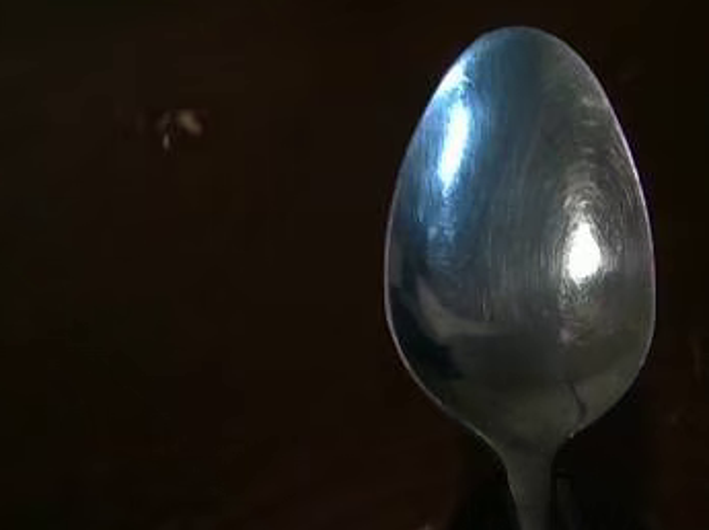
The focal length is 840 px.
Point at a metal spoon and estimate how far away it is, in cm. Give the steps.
Location: (520, 288)
Edge pixels: (420, 384), (636, 374)
Size in pixels = √((636 − 420)² + (384 − 374)²) = 216 px
Physical size ≈ 3.1 cm
Distance from the camera = focal length × physical size ÷ size in pixels = 840 × 3.1 ÷ 216 = 12.1 cm
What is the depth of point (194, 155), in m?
0.241
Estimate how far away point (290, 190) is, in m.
0.227
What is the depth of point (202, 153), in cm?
24.1
